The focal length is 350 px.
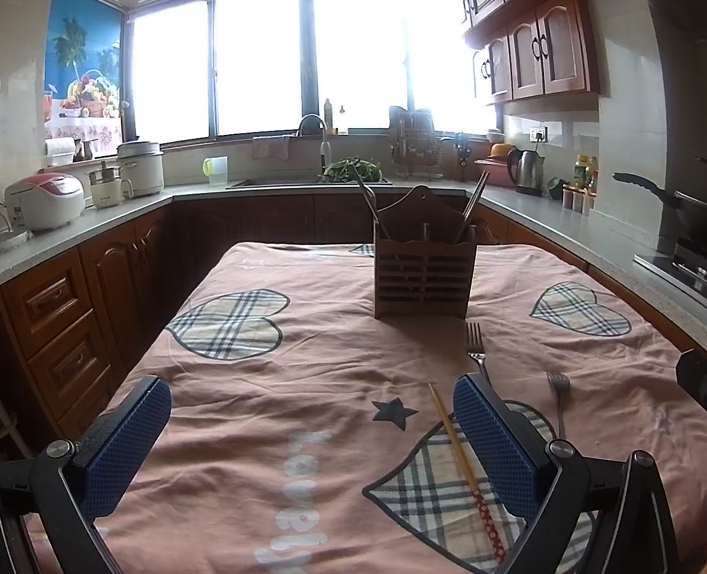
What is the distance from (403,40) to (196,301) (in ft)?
7.27

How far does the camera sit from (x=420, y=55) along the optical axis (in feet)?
6.28

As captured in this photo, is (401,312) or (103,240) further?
(103,240)

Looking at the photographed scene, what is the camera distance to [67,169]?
121.6cm

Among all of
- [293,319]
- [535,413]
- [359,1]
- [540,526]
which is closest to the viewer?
[540,526]

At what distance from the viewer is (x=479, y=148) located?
6.248ft

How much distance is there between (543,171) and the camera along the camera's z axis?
149.0 cm

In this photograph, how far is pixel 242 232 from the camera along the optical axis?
1569 mm

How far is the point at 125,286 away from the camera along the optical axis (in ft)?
3.74

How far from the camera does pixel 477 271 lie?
0.68m

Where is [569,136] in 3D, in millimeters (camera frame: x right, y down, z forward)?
(1094, -714, 1343)

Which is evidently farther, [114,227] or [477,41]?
[477,41]

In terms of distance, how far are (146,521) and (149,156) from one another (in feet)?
5.89

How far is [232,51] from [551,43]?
195.4cm

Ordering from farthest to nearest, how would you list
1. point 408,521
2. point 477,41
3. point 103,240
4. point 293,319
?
point 477,41 > point 103,240 > point 293,319 > point 408,521

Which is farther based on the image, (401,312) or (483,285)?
(483,285)

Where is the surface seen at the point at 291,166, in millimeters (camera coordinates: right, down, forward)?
(-357, -719, 1956)

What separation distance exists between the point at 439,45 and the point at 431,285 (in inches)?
86.66

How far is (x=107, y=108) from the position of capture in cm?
165.2

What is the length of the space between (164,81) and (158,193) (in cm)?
106.1

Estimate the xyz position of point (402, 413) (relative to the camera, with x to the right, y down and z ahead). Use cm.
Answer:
(4.9, 12.2, 31.8)

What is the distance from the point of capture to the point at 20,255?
62.8cm

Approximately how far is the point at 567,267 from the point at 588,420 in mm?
493
